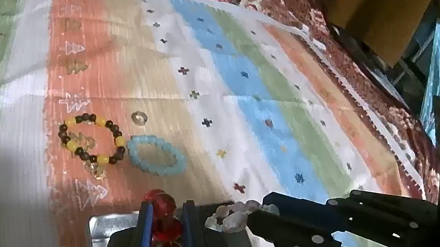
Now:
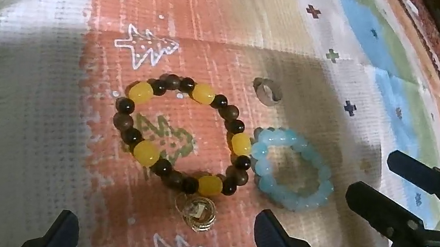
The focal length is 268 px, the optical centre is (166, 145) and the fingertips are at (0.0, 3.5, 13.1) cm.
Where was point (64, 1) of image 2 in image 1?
[34, 82]
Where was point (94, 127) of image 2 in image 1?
[49, 137]
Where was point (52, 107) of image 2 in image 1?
[29, 129]
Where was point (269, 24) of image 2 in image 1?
[146, 84]
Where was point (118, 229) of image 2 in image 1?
[58, 176]
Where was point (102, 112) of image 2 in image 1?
[53, 130]
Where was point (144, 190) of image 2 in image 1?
[71, 161]
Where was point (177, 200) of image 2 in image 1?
[87, 165]
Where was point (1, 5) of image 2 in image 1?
[4, 82]
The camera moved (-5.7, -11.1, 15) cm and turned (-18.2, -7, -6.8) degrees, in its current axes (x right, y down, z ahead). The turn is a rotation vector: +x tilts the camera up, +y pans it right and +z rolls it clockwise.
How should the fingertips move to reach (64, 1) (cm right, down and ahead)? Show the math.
Same point in image 1: (34, 82)
Lens distortion: too large to triangulate
Estimated depth ≈ 15.2 cm
Right of the camera ≈ -6.9 cm
Down from the camera ≈ -9.7 cm
Offset = (right, down, depth) − fingertips = (-6.9, -9.7, 15.2) − (0.0, 3.5, 13.1) = (-6.9, -13.2, 2.1) cm
Between the fingers? no
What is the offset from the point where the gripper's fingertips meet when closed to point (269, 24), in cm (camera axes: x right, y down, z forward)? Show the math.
Same point in image 1: (146, 84)
Lens distortion: too large to triangulate
Estimated depth ≈ 20.9 cm
Right of the camera ≈ 9.2 cm
Down from the camera ≈ -10.8 cm
Offset = (right, down, depth) − fingertips = (9.2, -10.8, 20.9) − (0.0, 3.5, 13.1) = (9.2, -14.3, 7.8) cm
Between the fingers? no
